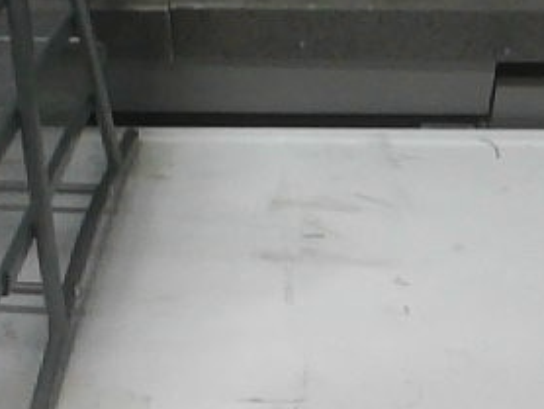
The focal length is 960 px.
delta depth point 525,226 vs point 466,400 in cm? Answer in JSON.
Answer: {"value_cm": 12.1}
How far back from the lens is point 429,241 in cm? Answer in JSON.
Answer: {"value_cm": 59.1}
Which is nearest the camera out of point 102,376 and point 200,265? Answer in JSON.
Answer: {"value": "point 102,376"}
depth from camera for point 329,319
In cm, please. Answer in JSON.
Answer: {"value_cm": 53.3}
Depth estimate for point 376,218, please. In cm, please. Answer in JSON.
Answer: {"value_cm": 61.0}
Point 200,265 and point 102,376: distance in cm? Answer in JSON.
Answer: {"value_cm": 10.4}
